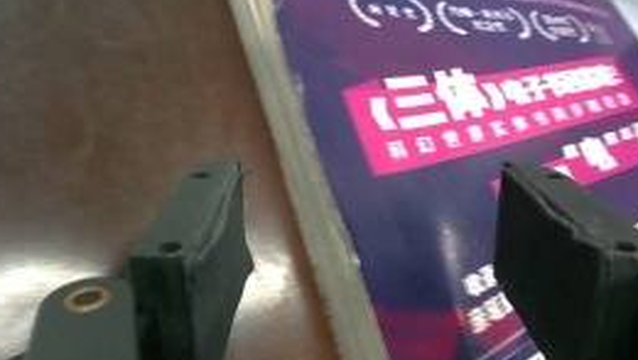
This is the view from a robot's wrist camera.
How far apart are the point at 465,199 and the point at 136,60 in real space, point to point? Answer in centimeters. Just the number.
8.5

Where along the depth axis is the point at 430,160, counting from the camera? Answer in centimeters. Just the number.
13.2

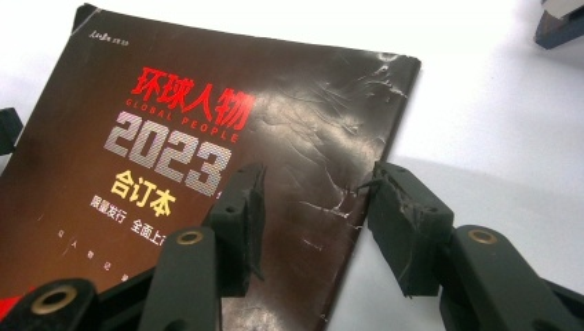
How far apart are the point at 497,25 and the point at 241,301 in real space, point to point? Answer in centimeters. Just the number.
14.1

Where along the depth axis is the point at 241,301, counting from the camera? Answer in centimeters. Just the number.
11.3

